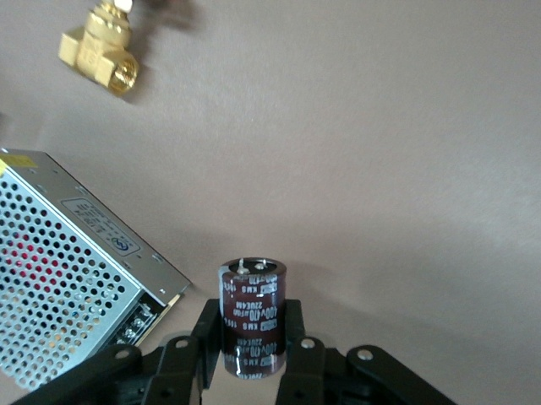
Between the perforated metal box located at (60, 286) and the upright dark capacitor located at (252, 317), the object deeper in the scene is the perforated metal box.
